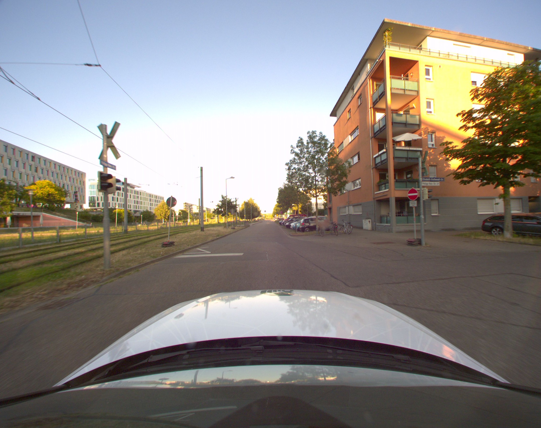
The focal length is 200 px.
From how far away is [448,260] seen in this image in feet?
22.6

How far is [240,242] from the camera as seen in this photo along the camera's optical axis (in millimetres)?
13628

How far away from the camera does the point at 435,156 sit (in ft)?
55.3

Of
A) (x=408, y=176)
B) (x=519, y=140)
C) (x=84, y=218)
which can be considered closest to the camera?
(x=519, y=140)

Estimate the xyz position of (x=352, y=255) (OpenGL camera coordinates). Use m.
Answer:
(3.12, -1.69, -8.06)

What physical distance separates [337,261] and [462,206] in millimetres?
17280

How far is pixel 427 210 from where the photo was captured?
1657cm

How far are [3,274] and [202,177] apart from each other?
18916mm

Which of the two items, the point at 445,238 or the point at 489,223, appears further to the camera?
the point at 489,223

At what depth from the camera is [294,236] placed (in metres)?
17.4

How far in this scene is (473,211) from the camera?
17478mm

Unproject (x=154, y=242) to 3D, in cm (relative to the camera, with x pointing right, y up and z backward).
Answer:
(-806, -198, -1368)

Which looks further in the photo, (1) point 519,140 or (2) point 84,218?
(2) point 84,218

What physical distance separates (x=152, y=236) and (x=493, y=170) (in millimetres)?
25460

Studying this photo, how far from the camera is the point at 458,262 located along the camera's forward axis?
6.63 m

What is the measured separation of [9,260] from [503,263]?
18.1m

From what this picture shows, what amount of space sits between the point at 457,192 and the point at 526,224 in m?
6.08

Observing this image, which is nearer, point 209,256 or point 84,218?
point 209,256

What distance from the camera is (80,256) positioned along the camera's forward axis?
28.9 ft

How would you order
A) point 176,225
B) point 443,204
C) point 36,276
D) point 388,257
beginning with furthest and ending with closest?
point 176,225 > point 443,204 > point 388,257 > point 36,276

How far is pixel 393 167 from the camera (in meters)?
16.0

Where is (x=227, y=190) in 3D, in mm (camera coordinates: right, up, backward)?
(-6731, 3102, -28869)

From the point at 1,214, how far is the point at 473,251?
52642 millimetres
